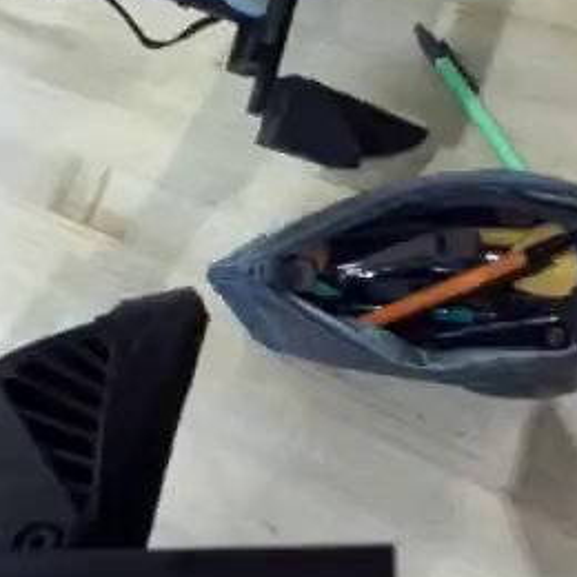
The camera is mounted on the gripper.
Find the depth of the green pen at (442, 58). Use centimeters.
52.1
